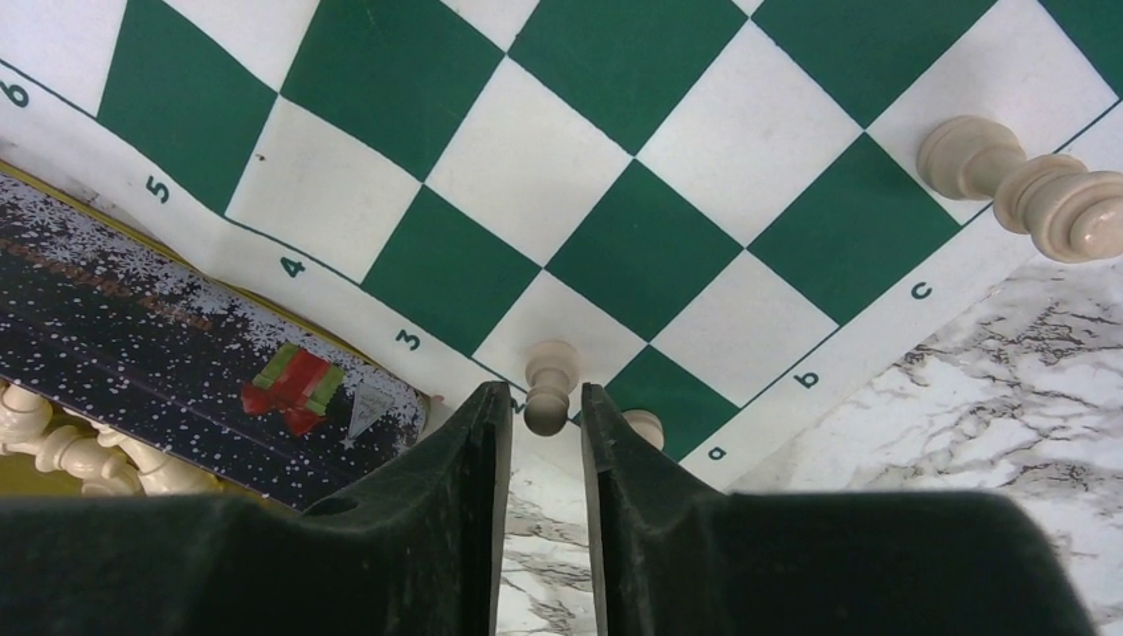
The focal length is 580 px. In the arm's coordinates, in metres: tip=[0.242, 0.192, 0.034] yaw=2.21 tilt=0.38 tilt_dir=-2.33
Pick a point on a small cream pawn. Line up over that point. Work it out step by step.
Small cream pawn: at (555, 361)
Where the gripper would land: (544, 394)
Gap right in the picture ≈ 0.001 m
Gap up in the picture ≈ 0.001 m
Picture right, in the arm's axes = (cos(yaw), sin(yaw)) = (cos(2.21), sin(2.21)) = (-0.597, 0.803)
Picture up, in the arm's axes = (-sin(yaw), cos(yaw)) = (-0.803, -0.597)
Move = gap right × picture right + gap up × picture up = 0.001 × (-0.597, 0.803) + 0.001 × (-0.803, -0.597) = (-0.001, 0.000) m
New position = tip + move = (0.242, 0.192) + (-0.001, 0.000) = (0.241, 0.192) m
Distance to move = √((-0.001)² + 0.000²) = 0.001 m
Lined up before moving (within 0.02 m)? 0.001 < 0.02, so yes
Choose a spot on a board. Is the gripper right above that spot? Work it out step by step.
Board: at (489, 175)
Where the gripper would land: (544, 394)
Gap right in the picture ≈ -0.015 m
Gap up in the picture ≈ 0.052 m
Picture right, in the arm's axes = (cos(yaw), sin(yaw)) = (cos(2.21), sin(2.21)) = (-0.597, 0.803)
Picture up, in the arm's axes = (-sin(yaw), cos(yaw)) = (-0.803, -0.597)
Move = gap right × picture right + gap up × picture up = -0.015 × (-0.597, 0.803) + 0.052 × (-0.803, -0.597) = (-0.033, -0.043) m
New position = tip + move = (0.242, 0.192) + (-0.033, -0.043) = (0.209, 0.149) m
Distance to move = √((-0.033)² + (-0.043)²) = 0.054 m
Lined up (within 0.02 m)? 0.054 ≥ 0.02, so no
